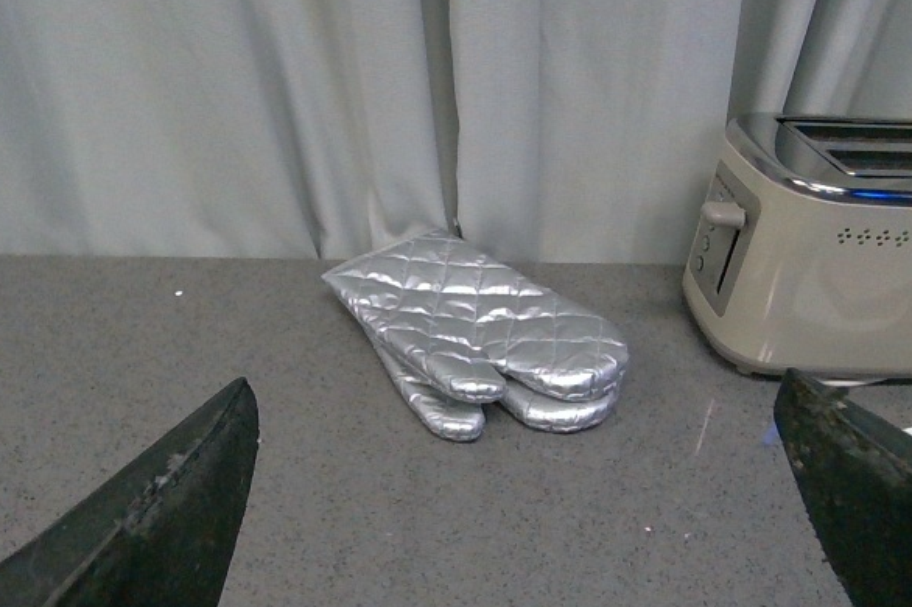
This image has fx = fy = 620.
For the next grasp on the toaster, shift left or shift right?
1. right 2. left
1
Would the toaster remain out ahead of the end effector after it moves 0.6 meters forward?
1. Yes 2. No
2
